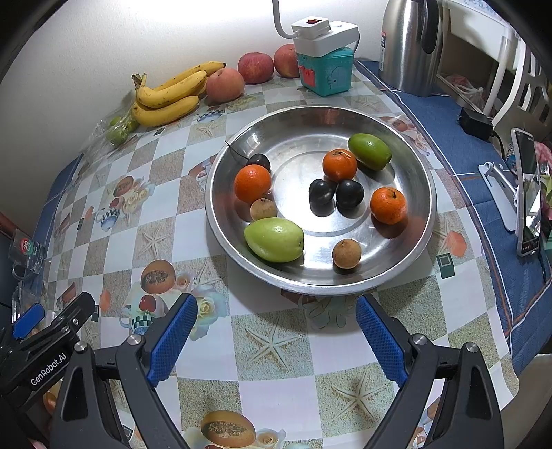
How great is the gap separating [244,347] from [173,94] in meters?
0.431

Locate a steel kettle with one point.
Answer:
(411,48)

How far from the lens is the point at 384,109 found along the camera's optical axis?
26.7cm

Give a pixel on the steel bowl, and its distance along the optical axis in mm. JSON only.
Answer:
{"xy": [420, 168], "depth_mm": 180}

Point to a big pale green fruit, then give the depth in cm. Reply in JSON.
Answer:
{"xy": [274, 239], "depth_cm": 17.1}

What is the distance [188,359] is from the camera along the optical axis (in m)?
0.171

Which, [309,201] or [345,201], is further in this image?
[309,201]

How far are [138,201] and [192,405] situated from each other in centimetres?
28.3

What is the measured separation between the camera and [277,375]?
0.509 feet

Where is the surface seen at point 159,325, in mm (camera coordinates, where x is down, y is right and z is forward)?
(39, -51, 78)

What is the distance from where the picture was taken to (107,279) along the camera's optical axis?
0.226m

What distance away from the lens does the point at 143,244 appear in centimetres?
23.6

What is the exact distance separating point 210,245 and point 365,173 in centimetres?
19.2

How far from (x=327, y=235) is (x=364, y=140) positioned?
0.118 meters

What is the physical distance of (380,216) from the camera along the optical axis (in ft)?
0.594

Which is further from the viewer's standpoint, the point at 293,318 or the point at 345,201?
the point at 345,201

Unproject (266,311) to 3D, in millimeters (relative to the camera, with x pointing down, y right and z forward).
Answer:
(66, -7, 181)

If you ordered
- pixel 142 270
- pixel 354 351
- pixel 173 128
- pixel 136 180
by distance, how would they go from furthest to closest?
pixel 173 128
pixel 136 180
pixel 142 270
pixel 354 351

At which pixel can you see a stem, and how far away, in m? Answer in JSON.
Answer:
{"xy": [237, 153], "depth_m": 0.235}

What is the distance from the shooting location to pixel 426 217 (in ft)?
0.522

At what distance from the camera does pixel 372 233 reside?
194mm
